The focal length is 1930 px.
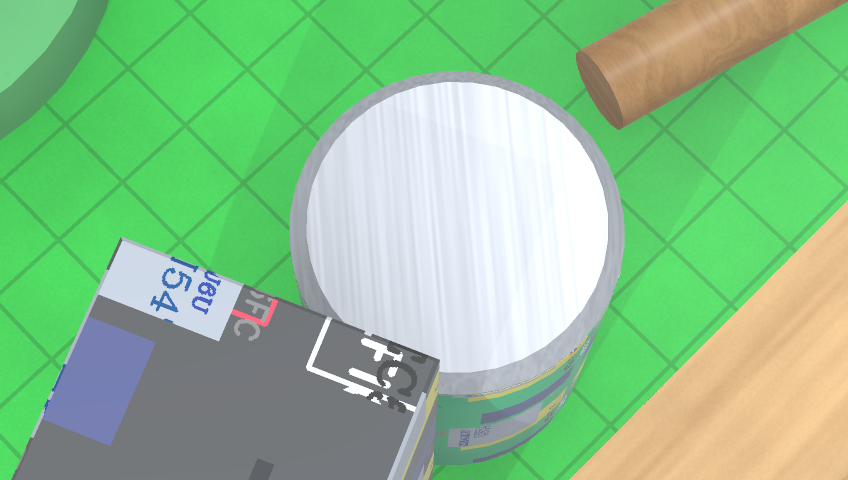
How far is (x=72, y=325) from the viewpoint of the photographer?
526mm

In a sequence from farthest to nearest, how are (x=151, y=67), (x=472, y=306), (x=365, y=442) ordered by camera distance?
(x=151, y=67)
(x=472, y=306)
(x=365, y=442)

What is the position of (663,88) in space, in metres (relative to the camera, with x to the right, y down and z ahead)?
(0.065, -0.041, 0.523)

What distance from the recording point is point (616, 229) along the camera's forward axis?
0.422 meters

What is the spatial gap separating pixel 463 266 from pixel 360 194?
1.09 inches

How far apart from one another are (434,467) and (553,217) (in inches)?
4.69

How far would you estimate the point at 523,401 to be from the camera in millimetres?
440

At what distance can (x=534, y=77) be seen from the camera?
546 mm

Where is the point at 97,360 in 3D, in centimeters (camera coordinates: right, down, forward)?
(-6.2, 2.3, 36.6)

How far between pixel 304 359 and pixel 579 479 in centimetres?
16.7

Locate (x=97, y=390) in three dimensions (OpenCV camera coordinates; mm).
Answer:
(-62, 29, 365)

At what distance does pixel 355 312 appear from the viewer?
415 mm

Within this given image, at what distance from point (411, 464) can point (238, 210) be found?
0.495ft

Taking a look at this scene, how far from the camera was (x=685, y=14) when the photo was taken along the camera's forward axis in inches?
20.63

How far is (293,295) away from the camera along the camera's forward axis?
529mm

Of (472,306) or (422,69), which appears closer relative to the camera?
(472,306)

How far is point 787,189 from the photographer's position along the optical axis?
53.8 centimetres

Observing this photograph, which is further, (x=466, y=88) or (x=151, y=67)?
(x=151, y=67)

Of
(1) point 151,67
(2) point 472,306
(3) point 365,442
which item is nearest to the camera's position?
(3) point 365,442

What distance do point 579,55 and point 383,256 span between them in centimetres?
13.5

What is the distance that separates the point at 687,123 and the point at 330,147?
15.2cm

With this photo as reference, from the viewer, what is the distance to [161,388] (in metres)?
0.365
